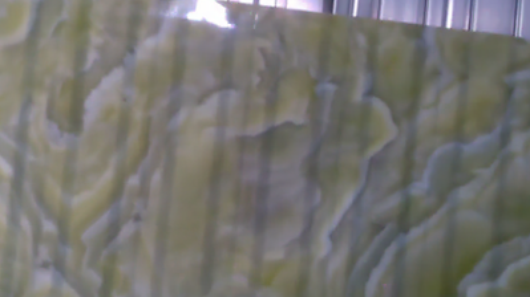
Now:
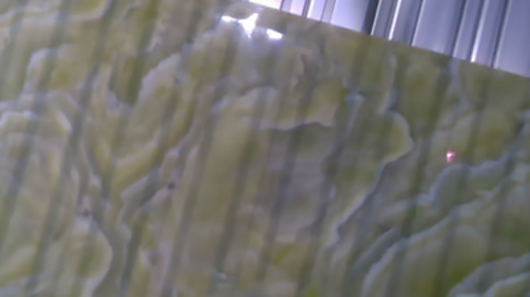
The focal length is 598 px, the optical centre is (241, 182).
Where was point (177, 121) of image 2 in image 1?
[132, 144]
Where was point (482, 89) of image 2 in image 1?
[463, 56]
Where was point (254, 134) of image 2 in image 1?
[221, 145]
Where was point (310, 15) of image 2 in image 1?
[262, 1]
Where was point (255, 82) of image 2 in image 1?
[213, 87]
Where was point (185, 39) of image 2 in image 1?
[126, 49]
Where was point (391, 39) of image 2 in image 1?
[355, 15]
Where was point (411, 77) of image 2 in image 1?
[383, 55]
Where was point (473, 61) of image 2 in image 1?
[449, 27]
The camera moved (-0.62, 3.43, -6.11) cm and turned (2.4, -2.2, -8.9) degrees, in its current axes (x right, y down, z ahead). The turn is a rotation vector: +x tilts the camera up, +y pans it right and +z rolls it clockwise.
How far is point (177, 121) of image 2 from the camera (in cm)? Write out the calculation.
In image 1: (132, 144)
Lens distortion: small
Without the rotation = (132, 144) rotated by (-2.4, 2.2, 8.9) degrees = (161, 155)
Parallax in y = 155 - 121 = 34 px
Pixels from centre = 155 - 182 = -27 px
Depth = (focal length * move down - pixels from centre * move ahead) / parallax = (598 * 3.43 - (-27) * (-6.11)) / 34 = (2051.14 - 164.97) / 34 = 1886.17 / 34 = 55.5 cm
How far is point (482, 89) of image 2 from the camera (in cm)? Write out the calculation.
In image 1: (463, 56)
Lens distortion: small
Without the rotation = (463, 56) rotated by (-2.4, 2.2, 8.9) degrees = (503, 118)
Parallax in y = 118 - 89 = 29 px
Pixels from centre = 118 - 182 = -64 px
Depth = (focal length * move down - pixels from centre * move ahead) / parallax = (598 * 3.43 - (-64) * (-6.11)) / 29 = (2051.14 - 391.04) / 29 = 1660.1 / 29 = 57.2 cm
